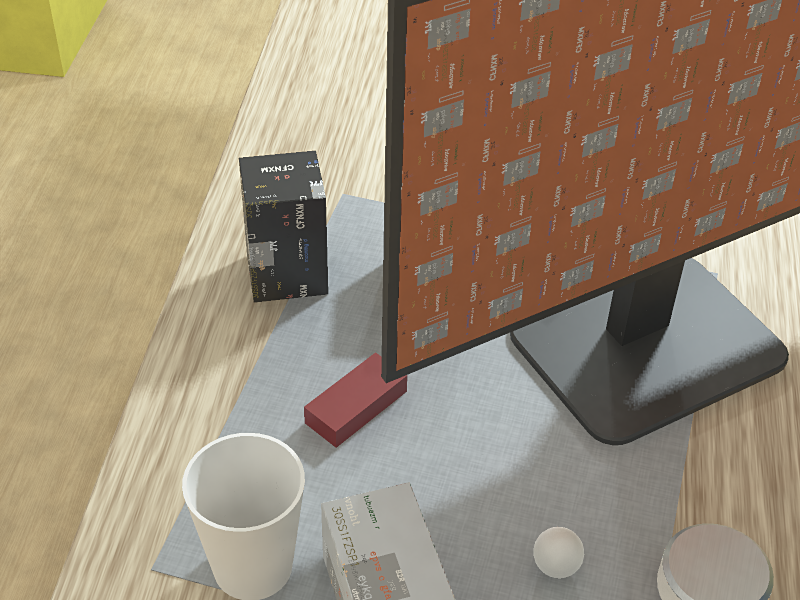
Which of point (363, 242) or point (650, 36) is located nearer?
point (650, 36)

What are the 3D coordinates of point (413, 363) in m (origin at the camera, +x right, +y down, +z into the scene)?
(0.011, 0.050, 1.011)

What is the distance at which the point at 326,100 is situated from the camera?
57.18 inches

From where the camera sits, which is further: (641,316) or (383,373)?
(641,316)

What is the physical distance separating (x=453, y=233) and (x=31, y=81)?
1.78m

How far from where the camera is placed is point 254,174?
1.16m

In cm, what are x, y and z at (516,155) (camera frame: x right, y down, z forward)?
(8.3, -10.3, 91.1)

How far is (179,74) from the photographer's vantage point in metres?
2.53

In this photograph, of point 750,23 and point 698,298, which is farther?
point 698,298

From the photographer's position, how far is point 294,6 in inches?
62.54

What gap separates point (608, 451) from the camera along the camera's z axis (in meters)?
1.10

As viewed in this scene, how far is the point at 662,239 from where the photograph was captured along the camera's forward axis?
1.08 m

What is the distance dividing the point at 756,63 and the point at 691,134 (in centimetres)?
7.2

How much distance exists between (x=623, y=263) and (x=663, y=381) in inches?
5.45

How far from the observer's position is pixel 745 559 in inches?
38.85

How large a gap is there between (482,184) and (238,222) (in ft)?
1.48

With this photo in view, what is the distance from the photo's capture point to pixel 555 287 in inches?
41.06
